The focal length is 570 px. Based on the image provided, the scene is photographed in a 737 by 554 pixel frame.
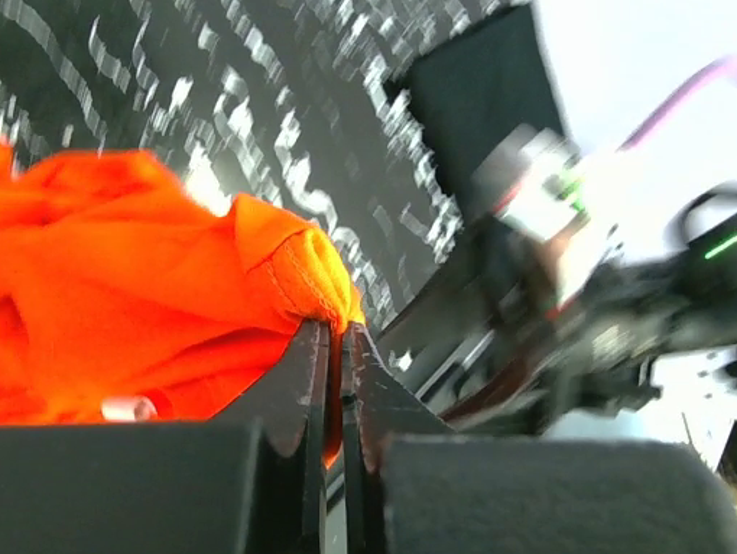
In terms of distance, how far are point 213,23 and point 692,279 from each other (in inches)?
13.45

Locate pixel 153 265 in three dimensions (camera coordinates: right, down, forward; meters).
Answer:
(-0.069, -0.004, 0.179)

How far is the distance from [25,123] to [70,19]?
71mm

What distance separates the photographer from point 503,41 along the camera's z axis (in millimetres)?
588

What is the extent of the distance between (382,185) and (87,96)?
250mm

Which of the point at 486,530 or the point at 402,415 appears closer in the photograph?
the point at 486,530

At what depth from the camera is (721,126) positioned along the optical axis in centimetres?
65.1

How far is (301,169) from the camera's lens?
43.8 centimetres

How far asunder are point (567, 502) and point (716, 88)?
2.434ft

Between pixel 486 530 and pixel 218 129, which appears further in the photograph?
pixel 218 129

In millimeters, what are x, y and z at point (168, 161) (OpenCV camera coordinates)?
(-132, -77, 364)

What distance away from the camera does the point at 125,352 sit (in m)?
0.188

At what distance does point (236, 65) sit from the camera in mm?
399

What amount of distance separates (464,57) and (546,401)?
386 mm

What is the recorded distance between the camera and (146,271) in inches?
7.07

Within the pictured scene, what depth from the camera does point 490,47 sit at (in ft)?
1.881

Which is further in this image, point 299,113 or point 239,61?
point 299,113

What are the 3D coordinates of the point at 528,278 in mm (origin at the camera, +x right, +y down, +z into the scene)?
(86, 1, 310)

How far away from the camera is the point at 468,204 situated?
56.8cm

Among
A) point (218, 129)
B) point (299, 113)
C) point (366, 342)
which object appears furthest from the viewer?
point (299, 113)

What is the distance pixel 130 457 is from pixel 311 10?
0.473m

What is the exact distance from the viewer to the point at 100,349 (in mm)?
192

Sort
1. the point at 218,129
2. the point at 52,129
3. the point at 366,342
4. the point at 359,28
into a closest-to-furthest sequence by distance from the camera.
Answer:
the point at 366,342 → the point at 52,129 → the point at 218,129 → the point at 359,28
